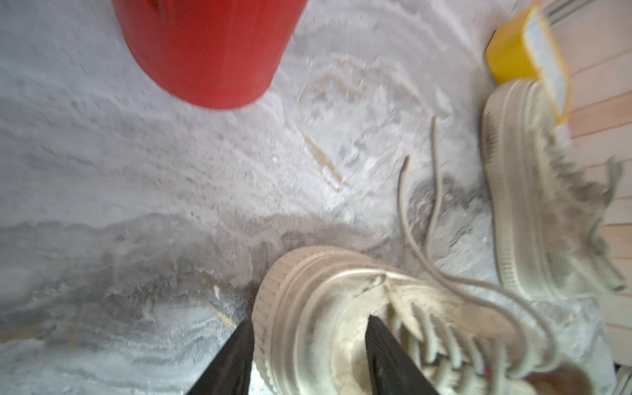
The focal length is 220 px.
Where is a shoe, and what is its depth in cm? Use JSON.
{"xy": [549, 207], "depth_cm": 22.7}
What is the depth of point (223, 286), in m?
0.132
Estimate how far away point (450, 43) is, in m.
0.265
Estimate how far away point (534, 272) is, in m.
0.238
